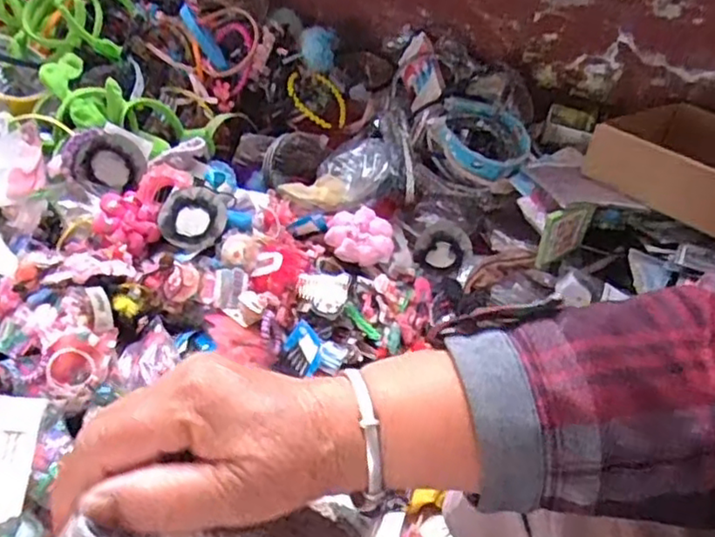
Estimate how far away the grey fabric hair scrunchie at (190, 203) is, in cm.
94.1
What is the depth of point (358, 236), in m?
0.969
